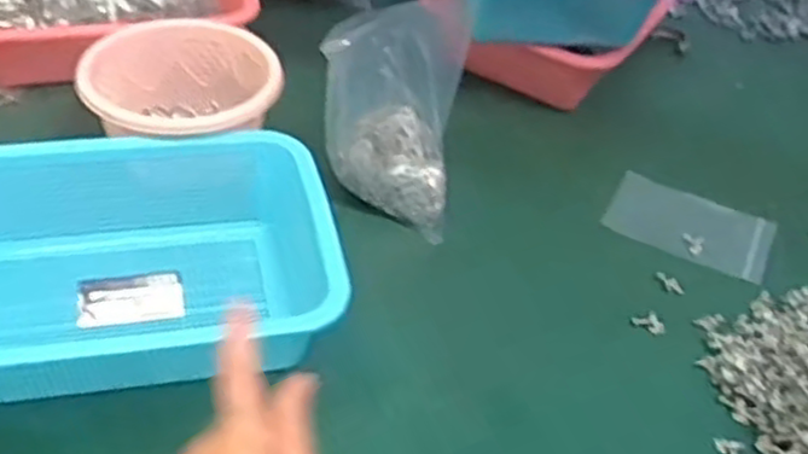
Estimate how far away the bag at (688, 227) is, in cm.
66.9
